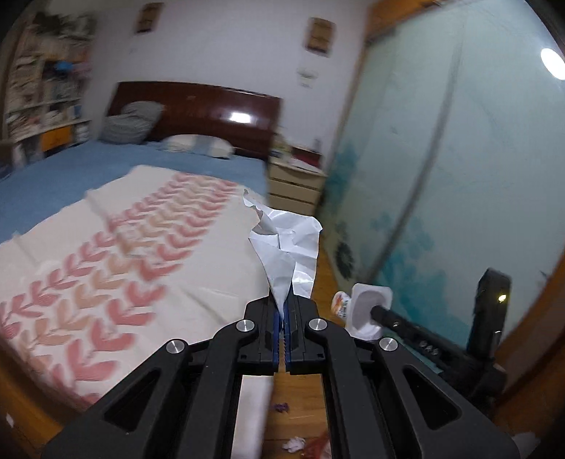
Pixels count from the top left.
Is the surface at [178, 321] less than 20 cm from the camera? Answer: no
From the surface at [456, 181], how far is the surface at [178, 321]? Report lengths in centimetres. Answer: 99.3 cm
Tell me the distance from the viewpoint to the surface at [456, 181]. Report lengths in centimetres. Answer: 66.5 cm
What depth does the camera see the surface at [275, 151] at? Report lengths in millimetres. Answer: 1983 mm
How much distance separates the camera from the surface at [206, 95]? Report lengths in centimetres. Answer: 175.0 cm
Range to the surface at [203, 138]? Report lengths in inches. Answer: 67.7 in
